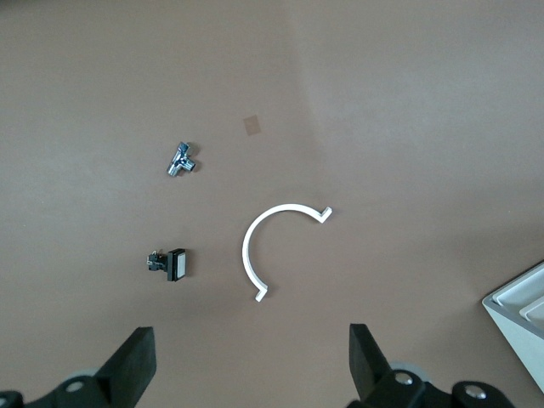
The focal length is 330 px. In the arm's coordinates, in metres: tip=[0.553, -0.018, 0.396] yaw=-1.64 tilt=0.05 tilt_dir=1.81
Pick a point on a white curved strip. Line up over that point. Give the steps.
White curved strip: at (286, 207)
Spot straight below the gripper: (279, 220)
Offset right in the picture ≈ 0.013 m
Offset up in the picture ≈ 0.022 m
Picture right, in the arm's axes = (cos(yaw), sin(yaw)) = (cos(-1.64), sin(-1.64)) = (-0.069, -0.998)
Picture up, in the arm's axes = (-sin(yaw), cos(yaw)) = (0.998, -0.069)
Move = offset right · picture right + offset up · picture up = 0.013 · (-0.069, -0.998) + 0.022 · (0.998, -0.069) = (0.021, -0.014) m
Target = tip + move = (0.553, -0.018) + (0.021, -0.014) = (0.574, -0.032) m
Length of the move = √(0.021² + (-0.014)²) = 0.025 m
Lined up to begin with (within 0.02 m)? 0.025 ≥ 0.02, so no
